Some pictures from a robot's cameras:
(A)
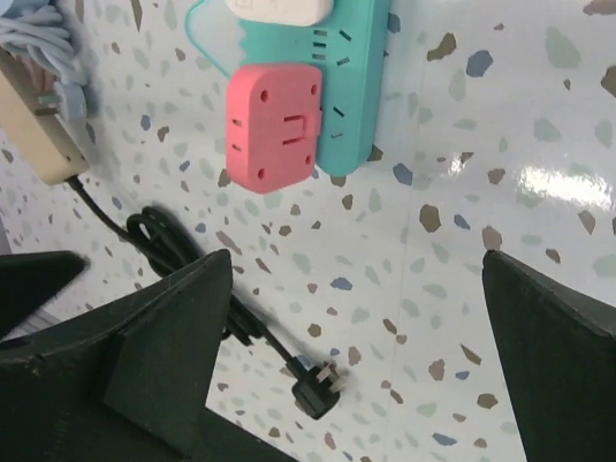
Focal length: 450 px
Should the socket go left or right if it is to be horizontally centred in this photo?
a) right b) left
a

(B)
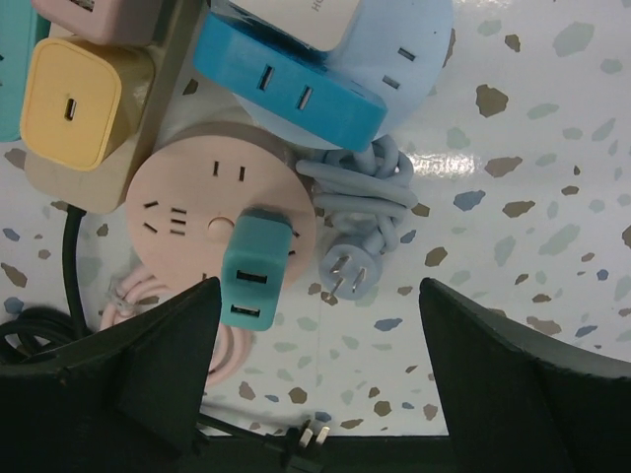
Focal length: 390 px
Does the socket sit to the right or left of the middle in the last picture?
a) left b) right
a

